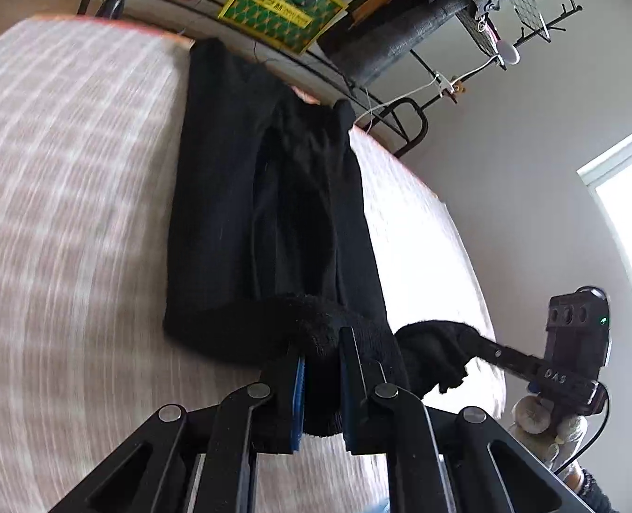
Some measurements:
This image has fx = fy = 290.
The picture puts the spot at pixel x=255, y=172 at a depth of 30.0 cm.
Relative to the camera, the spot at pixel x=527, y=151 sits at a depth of 116.7 cm.
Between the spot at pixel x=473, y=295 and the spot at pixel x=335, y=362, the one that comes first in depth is the spot at pixel x=335, y=362.
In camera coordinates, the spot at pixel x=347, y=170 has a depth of 42.3 cm.
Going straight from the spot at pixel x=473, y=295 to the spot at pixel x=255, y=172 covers 65.6 cm.
